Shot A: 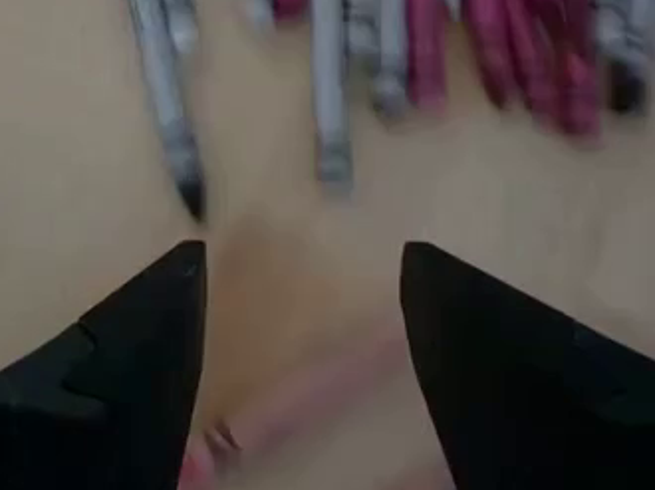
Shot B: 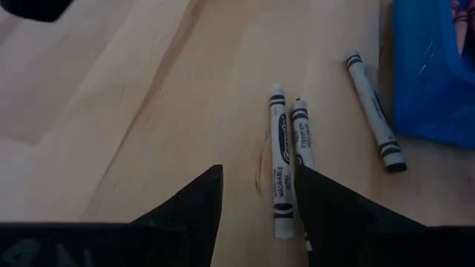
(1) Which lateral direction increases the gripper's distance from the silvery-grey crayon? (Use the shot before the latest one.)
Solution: right
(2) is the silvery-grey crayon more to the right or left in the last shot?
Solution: right
